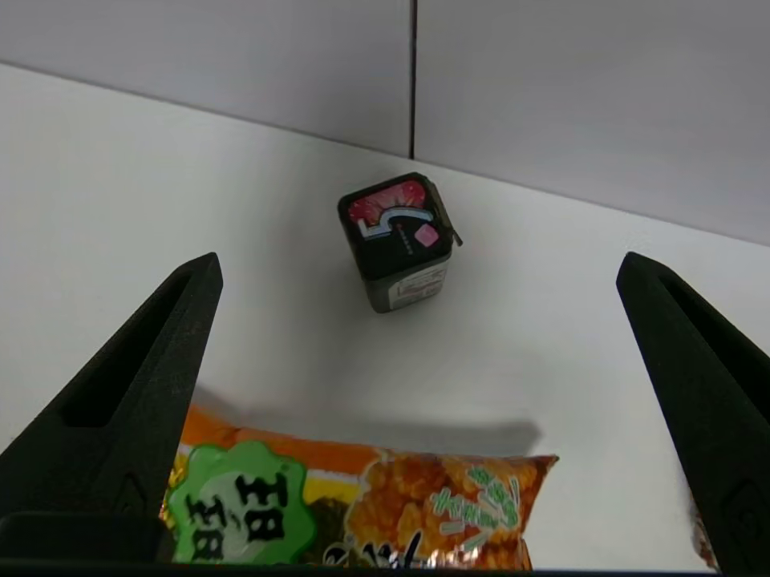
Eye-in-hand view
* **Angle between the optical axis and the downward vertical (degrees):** 17
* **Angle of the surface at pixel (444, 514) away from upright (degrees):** 80
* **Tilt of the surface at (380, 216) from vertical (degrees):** 89
